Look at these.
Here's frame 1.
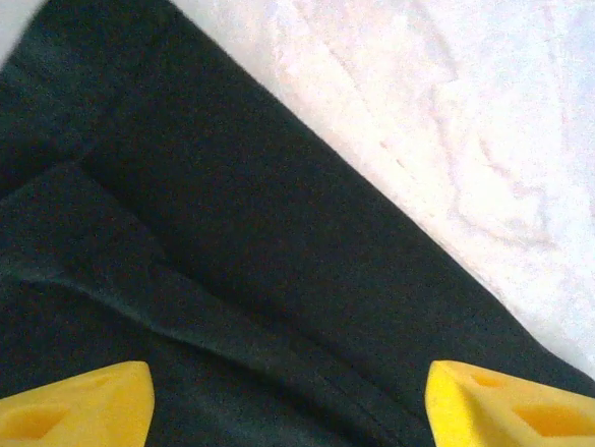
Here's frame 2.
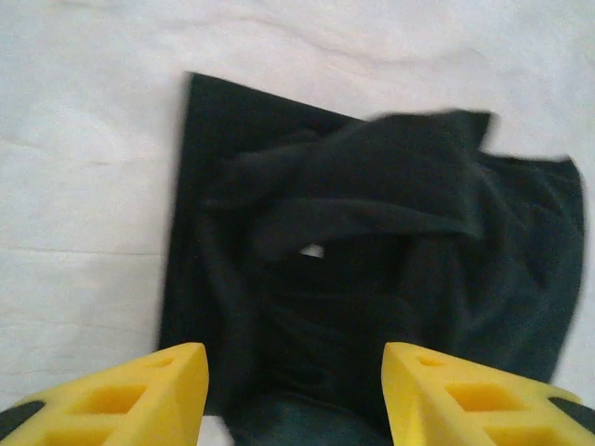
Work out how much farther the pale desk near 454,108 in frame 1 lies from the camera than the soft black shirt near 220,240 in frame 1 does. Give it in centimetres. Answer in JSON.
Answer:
{"result_cm": 2.1}
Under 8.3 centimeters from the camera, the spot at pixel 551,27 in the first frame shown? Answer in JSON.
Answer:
{"result": false}
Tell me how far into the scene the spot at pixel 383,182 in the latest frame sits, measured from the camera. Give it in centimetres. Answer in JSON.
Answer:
{"result_cm": 16.8}
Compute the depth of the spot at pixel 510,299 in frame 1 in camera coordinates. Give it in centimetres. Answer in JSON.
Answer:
{"result_cm": 18.7}
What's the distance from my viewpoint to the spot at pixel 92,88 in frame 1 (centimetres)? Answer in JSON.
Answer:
{"result_cm": 11.4}
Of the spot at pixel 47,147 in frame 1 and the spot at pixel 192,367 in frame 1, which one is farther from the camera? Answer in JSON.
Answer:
{"result": "spot at pixel 192,367 in frame 1"}
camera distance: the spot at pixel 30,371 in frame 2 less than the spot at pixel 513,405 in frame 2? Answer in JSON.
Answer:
{"result": false}
